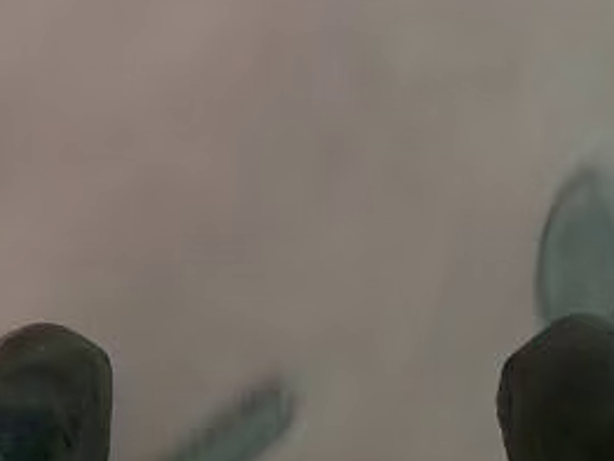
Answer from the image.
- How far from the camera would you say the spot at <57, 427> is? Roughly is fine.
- Roughly 72 mm from the viewpoint.
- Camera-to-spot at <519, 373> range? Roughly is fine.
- About 100 mm from the camera.
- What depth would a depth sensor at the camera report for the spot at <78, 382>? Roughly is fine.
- The camera is 82 mm from the spot at <78, 382>.
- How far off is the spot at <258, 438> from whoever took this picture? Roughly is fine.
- I'd estimate 140 mm.
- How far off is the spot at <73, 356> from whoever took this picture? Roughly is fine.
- Depth: 87 mm.
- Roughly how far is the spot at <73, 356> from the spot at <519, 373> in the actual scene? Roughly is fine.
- Somewhere around 46 mm.
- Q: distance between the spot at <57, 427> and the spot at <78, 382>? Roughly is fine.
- Around 11 mm.
